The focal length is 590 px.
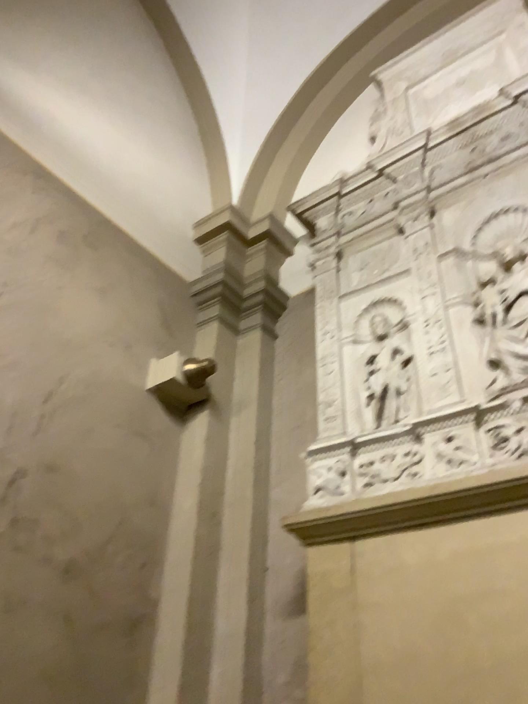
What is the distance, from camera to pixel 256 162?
4.34m

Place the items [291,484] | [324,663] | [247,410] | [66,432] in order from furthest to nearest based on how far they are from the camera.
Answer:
[247,410] > [291,484] > [66,432] > [324,663]

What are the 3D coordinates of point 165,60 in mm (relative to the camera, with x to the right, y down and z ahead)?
(-753, -2181, 4449)

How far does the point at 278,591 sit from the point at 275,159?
303cm

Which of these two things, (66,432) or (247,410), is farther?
(247,410)

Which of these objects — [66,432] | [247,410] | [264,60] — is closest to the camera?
[66,432]

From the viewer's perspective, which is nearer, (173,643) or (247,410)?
(173,643)

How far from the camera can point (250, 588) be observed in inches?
109

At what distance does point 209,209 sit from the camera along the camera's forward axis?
4234mm

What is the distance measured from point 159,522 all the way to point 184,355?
38.3 inches

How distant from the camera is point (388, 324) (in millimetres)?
2980

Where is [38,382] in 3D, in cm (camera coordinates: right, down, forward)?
(-100, 14, 260)

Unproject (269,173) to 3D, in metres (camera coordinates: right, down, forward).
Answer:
(0.03, -1.31, 4.37)

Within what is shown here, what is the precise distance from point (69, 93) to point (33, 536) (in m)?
2.47

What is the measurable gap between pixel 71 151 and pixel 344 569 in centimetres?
257

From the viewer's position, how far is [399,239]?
10.6 feet

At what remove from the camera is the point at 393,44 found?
4.35 m

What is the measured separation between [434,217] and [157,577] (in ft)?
7.54

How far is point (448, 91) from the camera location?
356cm

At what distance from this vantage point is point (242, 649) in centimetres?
261

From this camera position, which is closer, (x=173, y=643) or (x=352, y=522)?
(x=352, y=522)

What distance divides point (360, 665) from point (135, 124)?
3.36 metres

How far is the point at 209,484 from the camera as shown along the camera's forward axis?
9.92 ft
